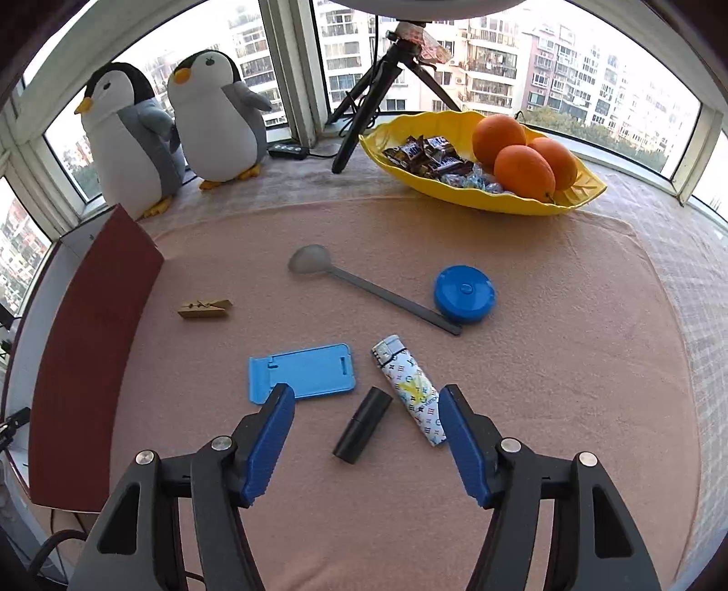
the surface at x=184, y=127 z-depth: 25.6 centimetres
d(the surface at x=202, y=403, the surface at x=184, y=127): 35.2 centimetres
camera proximity the surface at x=537, y=272 vs the surface at x=380, y=358: the surface at x=380, y=358
sensor-to-surface at x=547, y=418 distance: 16.5 centimetres
the surface at x=574, y=207 z-depth: 22.3 centimetres
